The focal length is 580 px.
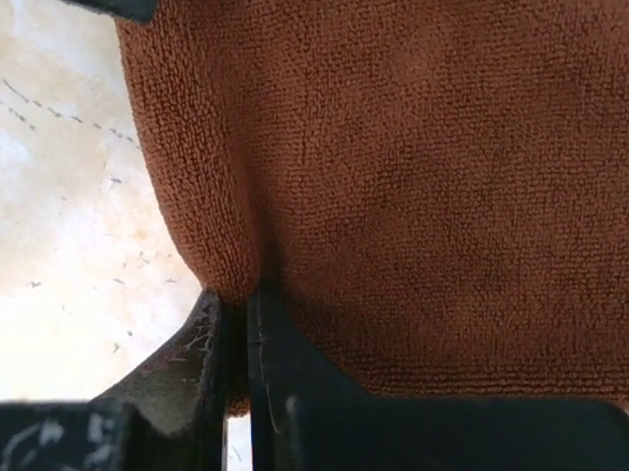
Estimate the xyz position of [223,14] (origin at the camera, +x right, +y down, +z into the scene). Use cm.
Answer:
(-2.1, -5.1, 13.0)

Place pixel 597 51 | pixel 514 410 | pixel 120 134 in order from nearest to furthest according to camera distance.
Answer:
1. pixel 514 410
2. pixel 597 51
3. pixel 120 134

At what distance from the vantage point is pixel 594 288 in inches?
5.13

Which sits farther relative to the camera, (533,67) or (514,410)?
(533,67)

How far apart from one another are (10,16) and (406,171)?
0.379 ft

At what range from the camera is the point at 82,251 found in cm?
16.1

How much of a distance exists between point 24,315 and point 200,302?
0.08 metres

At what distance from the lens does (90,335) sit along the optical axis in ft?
0.55

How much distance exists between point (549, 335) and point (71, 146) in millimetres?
130

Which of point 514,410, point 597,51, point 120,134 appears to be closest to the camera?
point 514,410

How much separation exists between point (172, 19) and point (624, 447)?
0.12m

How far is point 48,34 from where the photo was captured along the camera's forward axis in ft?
0.49

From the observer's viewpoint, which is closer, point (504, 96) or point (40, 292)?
point (504, 96)

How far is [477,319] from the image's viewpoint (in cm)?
13.6

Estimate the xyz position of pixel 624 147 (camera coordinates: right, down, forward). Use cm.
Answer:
(6.4, -1.8, 12.5)

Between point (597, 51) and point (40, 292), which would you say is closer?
point (597, 51)

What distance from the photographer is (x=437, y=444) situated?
33 millimetres

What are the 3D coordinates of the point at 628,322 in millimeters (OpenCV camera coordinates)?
(67, 18, 130)

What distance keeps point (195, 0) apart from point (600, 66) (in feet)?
0.29

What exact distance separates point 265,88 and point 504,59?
0.05 meters

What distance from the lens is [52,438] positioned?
0.03m

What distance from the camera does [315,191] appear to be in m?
0.14

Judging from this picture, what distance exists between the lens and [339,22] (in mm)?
129
